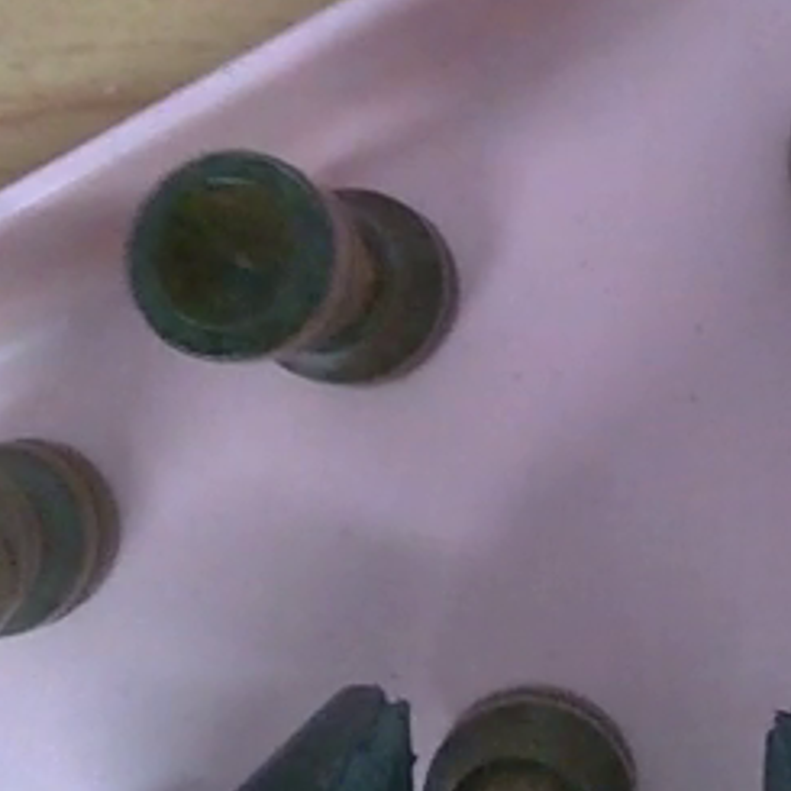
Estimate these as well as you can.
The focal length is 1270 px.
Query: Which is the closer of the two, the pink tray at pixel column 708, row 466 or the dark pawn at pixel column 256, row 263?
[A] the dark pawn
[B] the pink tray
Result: A
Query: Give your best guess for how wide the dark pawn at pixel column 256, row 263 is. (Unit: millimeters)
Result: 11mm
